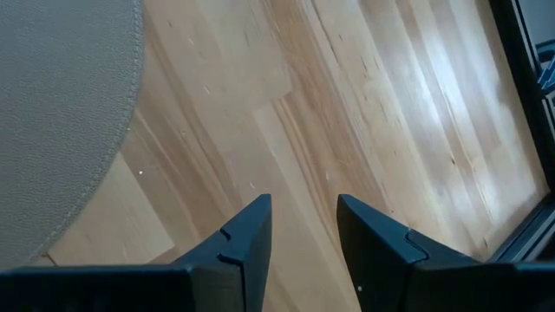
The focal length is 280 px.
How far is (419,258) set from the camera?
0.061 meters

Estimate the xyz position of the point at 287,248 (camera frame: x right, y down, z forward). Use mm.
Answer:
(5, 69, 213)

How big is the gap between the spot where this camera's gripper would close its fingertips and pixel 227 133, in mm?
107

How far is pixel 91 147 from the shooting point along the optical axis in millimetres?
166

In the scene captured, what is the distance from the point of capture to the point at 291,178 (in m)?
0.216

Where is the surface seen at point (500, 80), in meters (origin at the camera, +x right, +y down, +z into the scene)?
(0.252, -0.088, 0.319)

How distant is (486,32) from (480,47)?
0.84 inches

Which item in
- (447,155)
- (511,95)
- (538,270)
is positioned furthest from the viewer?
(511,95)

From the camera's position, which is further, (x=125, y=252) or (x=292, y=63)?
(x=292, y=63)

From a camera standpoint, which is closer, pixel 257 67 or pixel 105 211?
pixel 105 211

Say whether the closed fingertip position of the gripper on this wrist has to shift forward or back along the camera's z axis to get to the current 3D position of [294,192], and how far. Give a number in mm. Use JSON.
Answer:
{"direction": "forward", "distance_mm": 107}

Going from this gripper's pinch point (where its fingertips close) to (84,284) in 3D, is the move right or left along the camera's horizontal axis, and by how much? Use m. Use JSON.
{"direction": "left", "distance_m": 0.035}

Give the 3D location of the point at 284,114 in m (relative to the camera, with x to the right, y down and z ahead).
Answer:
(0.003, -0.032, 0.215)

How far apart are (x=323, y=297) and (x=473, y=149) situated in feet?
0.727

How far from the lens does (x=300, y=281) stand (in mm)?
216

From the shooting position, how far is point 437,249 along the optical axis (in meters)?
0.065

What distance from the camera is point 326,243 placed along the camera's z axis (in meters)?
0.226

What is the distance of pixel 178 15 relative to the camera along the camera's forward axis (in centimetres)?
18.7

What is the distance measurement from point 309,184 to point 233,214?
0.063 meters

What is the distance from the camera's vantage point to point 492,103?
0.312m

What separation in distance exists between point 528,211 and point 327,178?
0.285m

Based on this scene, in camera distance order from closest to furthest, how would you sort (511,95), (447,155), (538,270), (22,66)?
(538,270)
(22,66)
(447,155)
(511,95)

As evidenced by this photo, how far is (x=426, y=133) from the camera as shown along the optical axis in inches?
10.70

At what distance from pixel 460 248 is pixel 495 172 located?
0.319 feet

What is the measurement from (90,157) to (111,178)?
0.017m

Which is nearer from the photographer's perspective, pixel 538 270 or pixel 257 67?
pixel 538 270

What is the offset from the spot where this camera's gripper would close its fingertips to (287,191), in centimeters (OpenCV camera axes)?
(-0.6, 0.7, 10.5)
